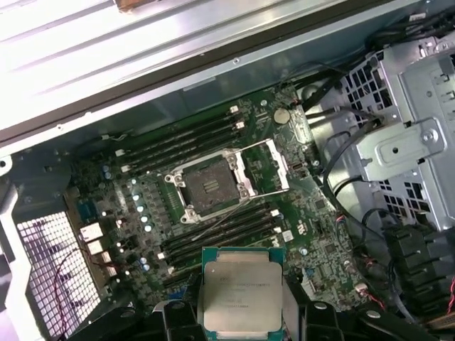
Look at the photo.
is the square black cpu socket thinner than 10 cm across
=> Yes.
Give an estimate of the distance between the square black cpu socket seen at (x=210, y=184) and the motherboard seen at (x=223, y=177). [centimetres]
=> They're about 1.8 cm apart.
